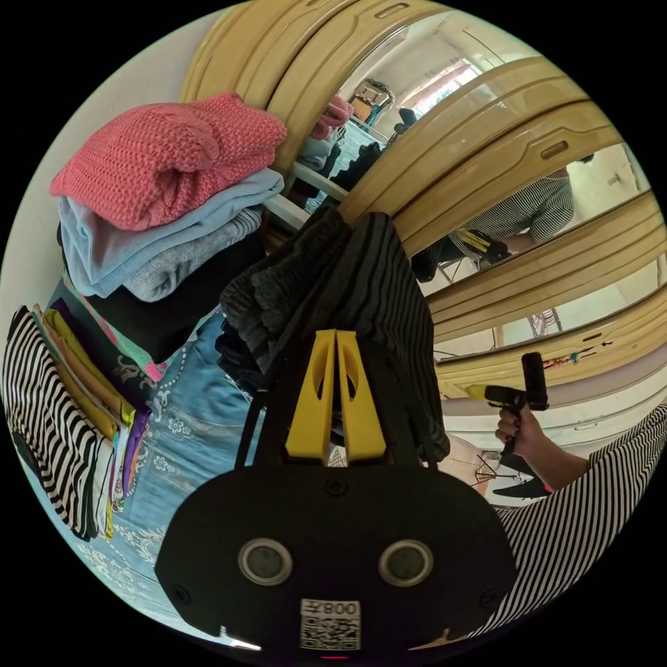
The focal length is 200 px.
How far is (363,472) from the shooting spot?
0.051 metres

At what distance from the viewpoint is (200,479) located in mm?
298

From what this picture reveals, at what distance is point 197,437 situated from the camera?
317 mm
